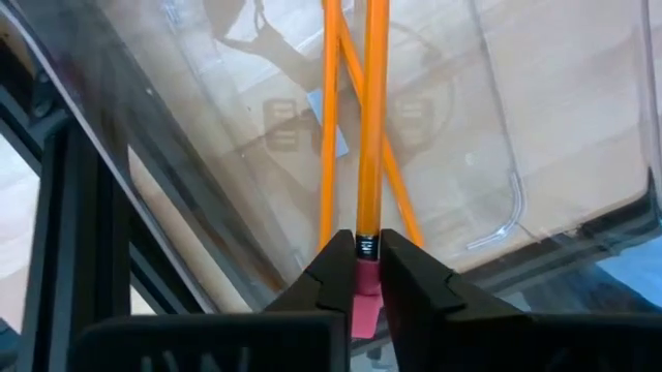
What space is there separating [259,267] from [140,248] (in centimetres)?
7.1

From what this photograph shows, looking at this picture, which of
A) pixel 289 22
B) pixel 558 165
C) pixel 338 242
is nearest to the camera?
pixel 338 242

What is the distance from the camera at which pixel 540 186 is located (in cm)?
20.4

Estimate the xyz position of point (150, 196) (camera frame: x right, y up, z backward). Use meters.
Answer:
(-0.109, -0.005, -0.197)

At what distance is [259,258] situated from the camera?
220 millimetres

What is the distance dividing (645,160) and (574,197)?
4.4cm

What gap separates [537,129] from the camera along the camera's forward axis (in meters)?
0.192

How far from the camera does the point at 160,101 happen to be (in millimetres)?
188

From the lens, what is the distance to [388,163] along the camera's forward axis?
0.645ft

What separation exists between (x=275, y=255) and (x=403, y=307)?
160 millimetres

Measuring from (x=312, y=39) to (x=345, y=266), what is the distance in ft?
0.453

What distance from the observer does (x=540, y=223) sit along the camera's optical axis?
21.3 centimetres

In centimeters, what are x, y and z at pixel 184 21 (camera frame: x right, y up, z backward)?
(-7.8, 8.8, -17.4)

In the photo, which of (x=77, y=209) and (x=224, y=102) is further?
(x=224, y=102)

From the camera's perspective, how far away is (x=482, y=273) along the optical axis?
0.225 m

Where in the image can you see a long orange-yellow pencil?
(369, 123)

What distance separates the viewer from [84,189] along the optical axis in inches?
4.76

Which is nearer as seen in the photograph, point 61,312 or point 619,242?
point 61,312
